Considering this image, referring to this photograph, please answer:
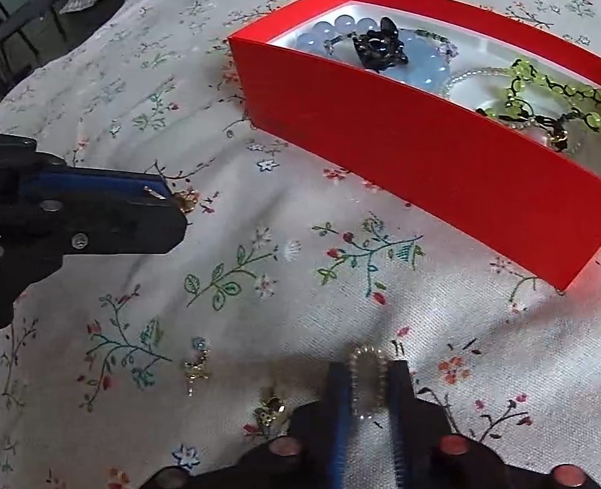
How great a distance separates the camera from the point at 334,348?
4.79 inches

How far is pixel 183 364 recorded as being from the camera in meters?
0.13

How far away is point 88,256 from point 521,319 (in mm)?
193

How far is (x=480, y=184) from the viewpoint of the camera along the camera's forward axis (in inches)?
4.58

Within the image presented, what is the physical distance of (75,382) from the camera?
13.0 centimetres

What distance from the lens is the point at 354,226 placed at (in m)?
0.15

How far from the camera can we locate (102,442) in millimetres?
116

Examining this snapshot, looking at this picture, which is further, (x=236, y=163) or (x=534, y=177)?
(x=236, y=163)

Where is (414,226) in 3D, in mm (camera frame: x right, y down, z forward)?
(45, -7, 144)

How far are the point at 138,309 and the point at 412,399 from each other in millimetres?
115

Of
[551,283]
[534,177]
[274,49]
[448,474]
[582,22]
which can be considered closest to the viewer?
[448,474]

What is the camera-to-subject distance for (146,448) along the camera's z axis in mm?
115

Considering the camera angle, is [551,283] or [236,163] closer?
[551,283]

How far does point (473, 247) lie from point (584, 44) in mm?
225

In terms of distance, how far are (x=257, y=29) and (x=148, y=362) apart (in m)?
0.16

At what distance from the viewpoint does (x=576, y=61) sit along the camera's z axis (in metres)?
0.12

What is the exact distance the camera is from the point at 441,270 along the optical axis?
0.13 meters

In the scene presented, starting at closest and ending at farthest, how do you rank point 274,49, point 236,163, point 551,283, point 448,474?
point 448,474 < point 551,283 < point 274,49 < point 236,163

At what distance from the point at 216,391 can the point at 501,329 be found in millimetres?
102

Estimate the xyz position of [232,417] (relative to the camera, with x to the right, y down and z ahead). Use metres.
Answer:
(-0.025, 0.057, 0.118)

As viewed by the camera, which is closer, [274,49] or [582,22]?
[274,49]

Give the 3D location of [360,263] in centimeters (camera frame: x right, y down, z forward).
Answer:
(2.2, 0.7, 13.7)
